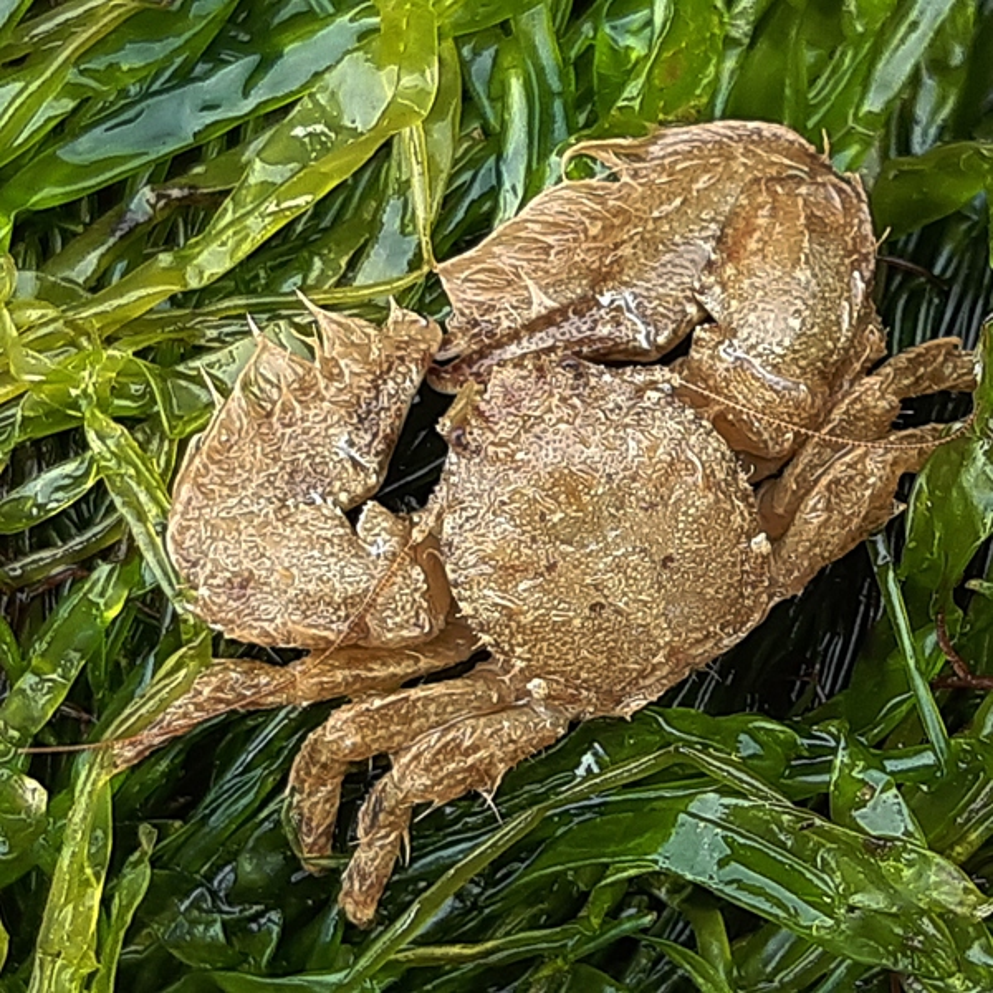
distance the crab located at (555, 474) and pixel (616, 598) -> 0.005m.
So how far away from us is the crab located at (555, 474) in this picture? -> 0.063m.
Determine the distance from pixel (785, 828) to pixel (839, 71). -> 0.026m.
From this vantage point, how far off is pixel (839, 71)? -> 0.066m.
What distance is pixel (616, 598) from the camera at? -> 0.064m.
Estimate the camera's range to pixel (785, 828). -> 0.064m.
How far from the camera would you say pixel (530, 5) is? -> 0.065m.
